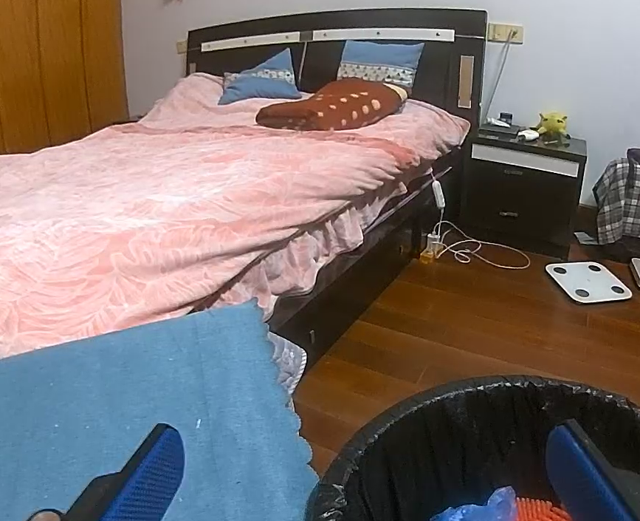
Is the pink cover located at (173, 213) more distant from the camera than 5 feet?
Answer: No
Can you see whether the nightstand located at (528, 191) or the black bag located at (365, 479) is farther from the camera?
Answer: The nightstand
What's the distance to the blue cloth located at (70, 457) from the camera position?
Answer: 1.2 feet
which of the surface at (117, 87) and the surface at (384, 30) does the camera see from farther away
Answer: The surface at (117, 87)
Distance of the surface at (565, 306) from camera < 1.9 feet?
Answer: No
What's the range from the camera to the surface at (612, 35)?
Answer: 5.0 feet
